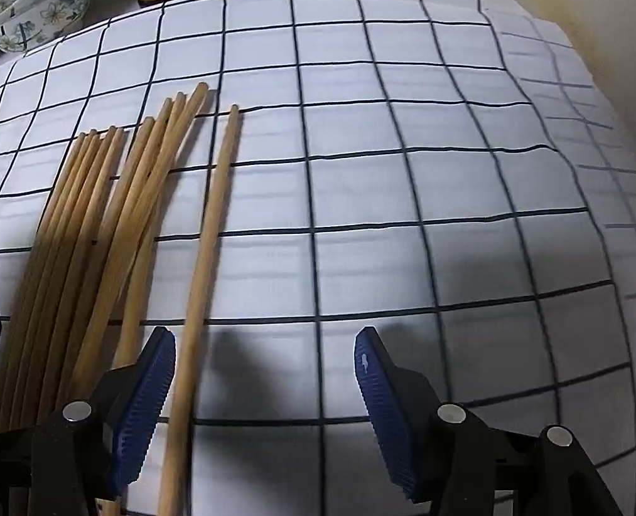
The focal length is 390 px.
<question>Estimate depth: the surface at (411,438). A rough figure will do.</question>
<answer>Roughly 7 centimetres.</answer>
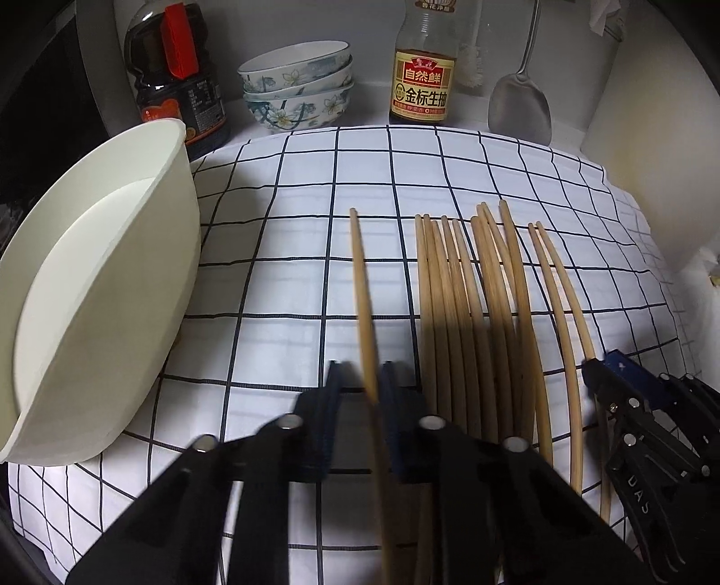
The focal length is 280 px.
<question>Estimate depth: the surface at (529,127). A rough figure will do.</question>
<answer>Roughly 23 centimetres.</answer>
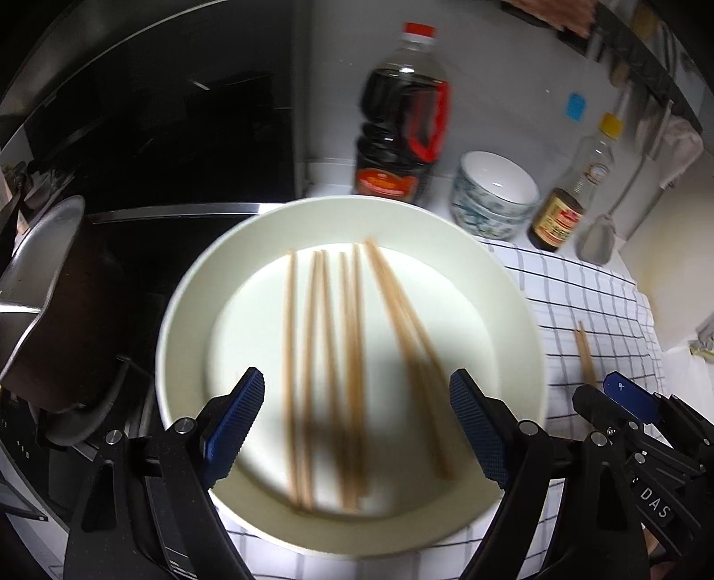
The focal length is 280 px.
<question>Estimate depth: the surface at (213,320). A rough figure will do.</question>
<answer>Roughly 22 centimetres.</answer>
